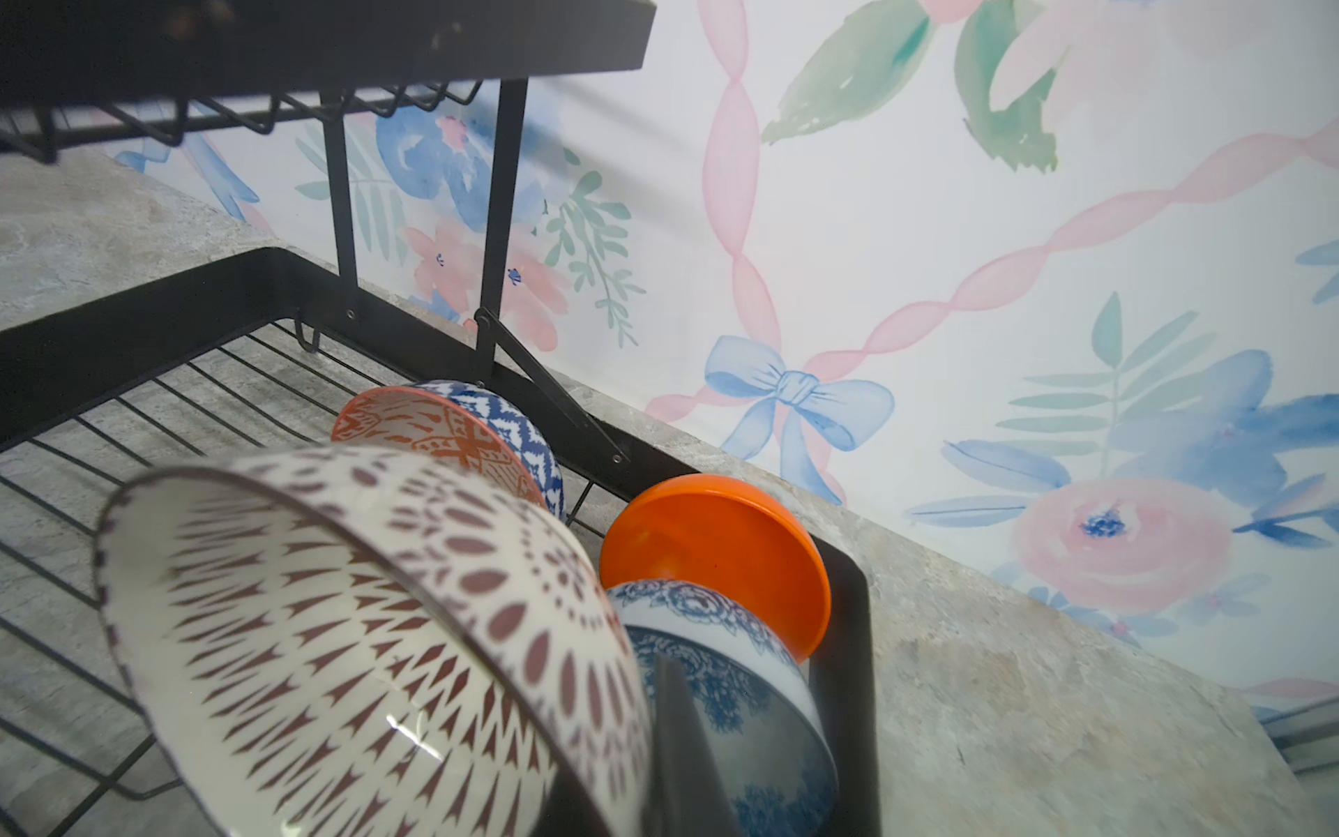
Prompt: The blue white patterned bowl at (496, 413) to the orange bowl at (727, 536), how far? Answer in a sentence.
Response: Between the blue white patterned bowl at (496, 413) and the orange bowl at (727, 536), the distance is 4.7 inches.

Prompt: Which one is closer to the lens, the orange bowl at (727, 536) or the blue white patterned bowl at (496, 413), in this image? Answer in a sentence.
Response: Depth-wise, of the orange bowl at (727, 536) and the blue white patterned bowl at (496, 413), the nearer is the blue white patterned bowl.

